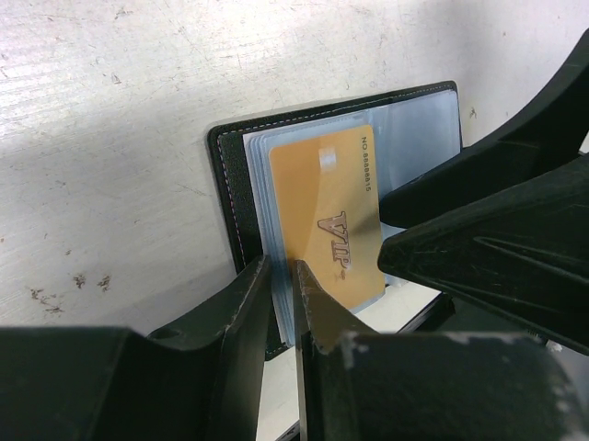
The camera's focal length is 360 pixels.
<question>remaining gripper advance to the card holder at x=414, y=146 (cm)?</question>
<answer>7.3 cm</answer>
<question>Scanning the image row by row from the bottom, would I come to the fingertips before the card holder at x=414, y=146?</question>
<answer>yes</answer>
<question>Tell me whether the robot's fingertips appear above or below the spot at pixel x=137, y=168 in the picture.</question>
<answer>below</answer>
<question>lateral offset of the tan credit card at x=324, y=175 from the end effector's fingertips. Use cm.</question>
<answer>1.8 cm right</answer>
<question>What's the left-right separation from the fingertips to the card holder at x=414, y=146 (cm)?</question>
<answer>6.8 cm right</answer>
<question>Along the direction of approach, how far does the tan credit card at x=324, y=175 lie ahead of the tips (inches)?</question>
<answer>1.3 in</answer>
